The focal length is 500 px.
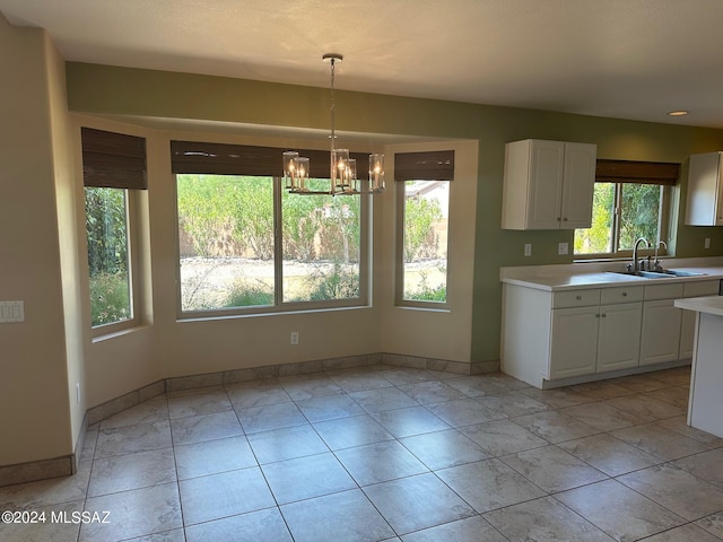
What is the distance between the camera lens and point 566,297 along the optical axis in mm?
4062

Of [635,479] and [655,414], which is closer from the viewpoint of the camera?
[635,479]

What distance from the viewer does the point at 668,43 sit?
2.73 meters

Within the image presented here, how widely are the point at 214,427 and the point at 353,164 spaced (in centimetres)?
203

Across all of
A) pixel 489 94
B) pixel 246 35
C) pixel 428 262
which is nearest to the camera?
pixel 246 35

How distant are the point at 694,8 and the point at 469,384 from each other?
119 inches

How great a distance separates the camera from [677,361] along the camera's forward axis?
189 inches

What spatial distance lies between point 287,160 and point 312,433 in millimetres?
1797

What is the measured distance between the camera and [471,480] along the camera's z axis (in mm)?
2777

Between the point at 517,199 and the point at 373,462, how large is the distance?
101 inches

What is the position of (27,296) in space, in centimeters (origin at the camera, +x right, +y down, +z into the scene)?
(-178, 14, 266)

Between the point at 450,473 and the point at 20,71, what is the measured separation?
3.13m

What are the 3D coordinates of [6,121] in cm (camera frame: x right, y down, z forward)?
(-180, -76, 253)

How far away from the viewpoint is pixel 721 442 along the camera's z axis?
10.7 feet

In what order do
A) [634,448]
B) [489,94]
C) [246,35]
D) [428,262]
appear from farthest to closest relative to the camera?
[428,262], [489,94], [634,448], [246,35]

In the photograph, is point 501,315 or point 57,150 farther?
point 501,315

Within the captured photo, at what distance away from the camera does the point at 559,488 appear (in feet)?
8.87

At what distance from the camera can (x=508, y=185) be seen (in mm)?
4434

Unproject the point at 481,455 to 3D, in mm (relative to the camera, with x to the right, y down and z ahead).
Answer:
(737, 1131, 3059)

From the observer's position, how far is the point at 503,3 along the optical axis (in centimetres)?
223

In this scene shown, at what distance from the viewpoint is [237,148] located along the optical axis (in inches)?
159

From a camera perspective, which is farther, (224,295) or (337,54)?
(224,295)

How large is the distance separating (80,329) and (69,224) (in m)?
0.71
